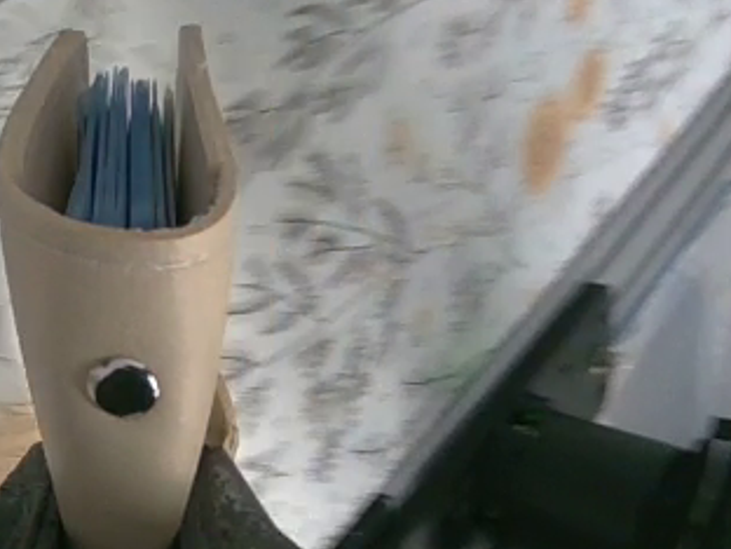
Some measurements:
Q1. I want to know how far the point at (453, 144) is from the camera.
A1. 34.4cm

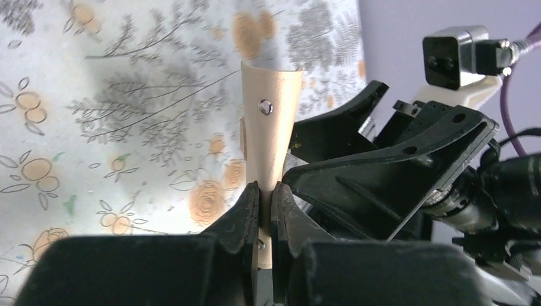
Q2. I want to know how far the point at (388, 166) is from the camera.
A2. 17.0cm

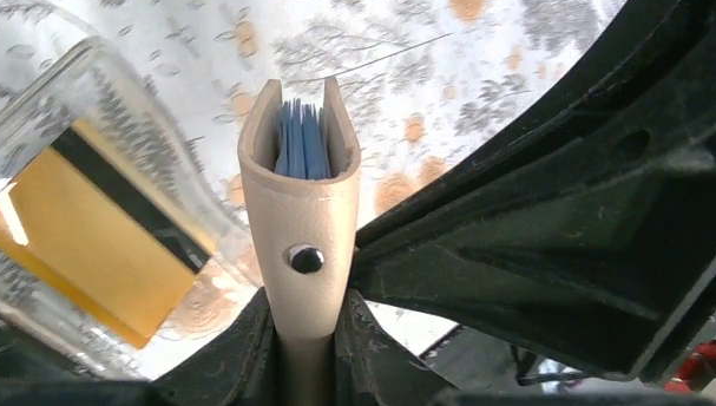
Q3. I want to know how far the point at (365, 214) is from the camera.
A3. 32.1cm

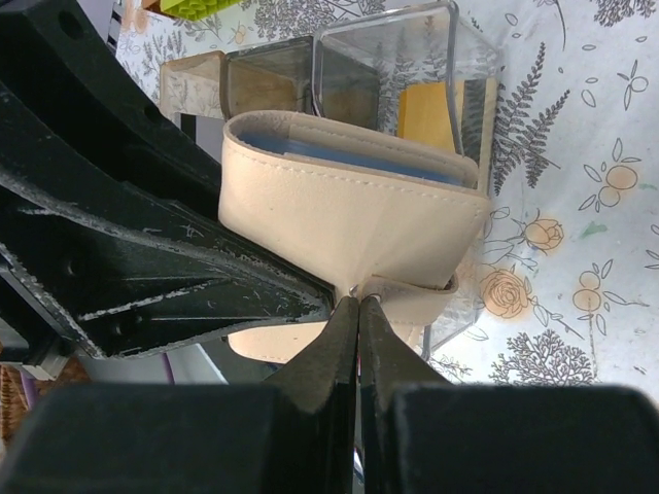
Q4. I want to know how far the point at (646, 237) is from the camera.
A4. 19.2cm

